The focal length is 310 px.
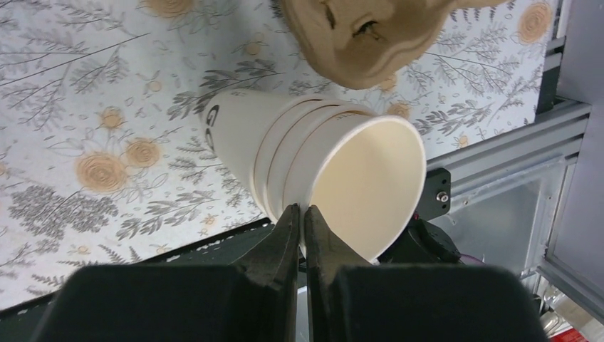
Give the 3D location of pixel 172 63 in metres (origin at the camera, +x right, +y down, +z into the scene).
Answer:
(-0.111, -0.093, 0.258)

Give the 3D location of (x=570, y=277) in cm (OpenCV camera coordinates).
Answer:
(44.2, 17.1, 50.8)

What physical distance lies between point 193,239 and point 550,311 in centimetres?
72.8

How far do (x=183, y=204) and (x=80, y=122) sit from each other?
0.381 feet

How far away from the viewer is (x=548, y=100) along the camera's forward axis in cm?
40.4

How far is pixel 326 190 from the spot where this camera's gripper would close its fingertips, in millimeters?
61

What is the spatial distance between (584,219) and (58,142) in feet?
2.241

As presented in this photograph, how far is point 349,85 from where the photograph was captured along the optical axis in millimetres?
223

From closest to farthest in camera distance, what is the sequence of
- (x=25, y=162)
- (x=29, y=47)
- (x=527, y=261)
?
1. (x=29, y=47)
2. (x=25, y=162)
3. (x=527, y=261)

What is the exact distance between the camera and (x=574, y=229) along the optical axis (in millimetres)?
492

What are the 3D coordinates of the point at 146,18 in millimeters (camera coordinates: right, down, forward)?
(-124, -122, 239)

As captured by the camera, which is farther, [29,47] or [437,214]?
[437,214]

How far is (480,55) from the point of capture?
329 millimetres

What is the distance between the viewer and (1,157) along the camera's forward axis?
256 millimetres

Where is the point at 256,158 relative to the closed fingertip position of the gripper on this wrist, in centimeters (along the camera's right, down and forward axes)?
(-2.7, -2.8, 3.1)

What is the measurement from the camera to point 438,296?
0.031m

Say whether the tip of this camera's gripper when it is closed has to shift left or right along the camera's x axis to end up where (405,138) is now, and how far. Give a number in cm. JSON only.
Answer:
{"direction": "right", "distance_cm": 5.6}

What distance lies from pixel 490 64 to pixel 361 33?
0.601 ft

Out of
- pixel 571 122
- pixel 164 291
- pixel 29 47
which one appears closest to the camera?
pixel 164 291

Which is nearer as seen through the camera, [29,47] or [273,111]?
[273,111]

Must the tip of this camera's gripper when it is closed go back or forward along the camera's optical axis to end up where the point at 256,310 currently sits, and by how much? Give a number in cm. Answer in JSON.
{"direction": "back", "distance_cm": 10.8}

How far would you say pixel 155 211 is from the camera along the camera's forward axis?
31.4 centimetres

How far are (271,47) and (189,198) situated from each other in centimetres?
17.0

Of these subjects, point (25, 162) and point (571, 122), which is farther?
point (571, 122)

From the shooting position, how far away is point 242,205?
33.7cm

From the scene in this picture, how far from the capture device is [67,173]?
275mm

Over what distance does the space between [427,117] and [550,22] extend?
6.52 inches
